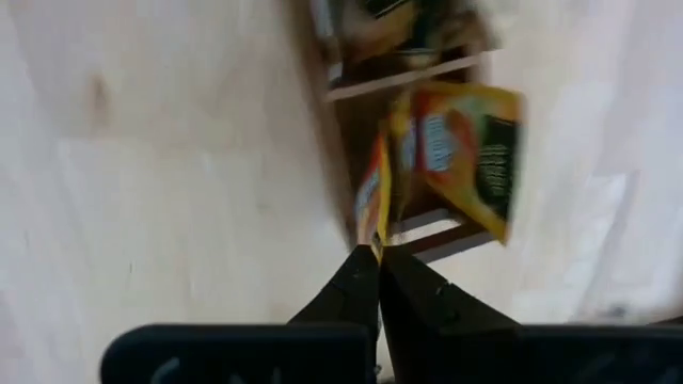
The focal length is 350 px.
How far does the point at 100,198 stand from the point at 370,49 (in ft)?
0.531

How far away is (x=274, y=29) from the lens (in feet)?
0.563

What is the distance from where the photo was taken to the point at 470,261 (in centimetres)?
25.1

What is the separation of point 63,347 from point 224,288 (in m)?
0.101

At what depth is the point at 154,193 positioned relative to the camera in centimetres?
18.7

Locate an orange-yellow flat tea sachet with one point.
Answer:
(469, 149)

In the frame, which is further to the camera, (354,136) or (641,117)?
(641,117)

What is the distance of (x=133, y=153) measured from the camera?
0.178 meters

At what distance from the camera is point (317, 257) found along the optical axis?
22.2cm

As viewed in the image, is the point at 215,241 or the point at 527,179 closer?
the point at 215,241

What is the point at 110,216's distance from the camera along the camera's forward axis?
18.6 centimetres

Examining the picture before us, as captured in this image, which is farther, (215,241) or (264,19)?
(215,241)

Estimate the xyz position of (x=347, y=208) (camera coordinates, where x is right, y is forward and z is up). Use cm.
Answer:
(0.3, 21.5, -1.0)

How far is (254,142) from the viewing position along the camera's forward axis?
189 millimetres

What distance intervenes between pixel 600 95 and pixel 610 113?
0.018 m

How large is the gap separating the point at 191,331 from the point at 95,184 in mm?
185

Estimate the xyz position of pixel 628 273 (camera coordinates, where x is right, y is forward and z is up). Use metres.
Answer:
(0.245, 0.292, -0.069)

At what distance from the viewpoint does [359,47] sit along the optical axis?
0.170 m
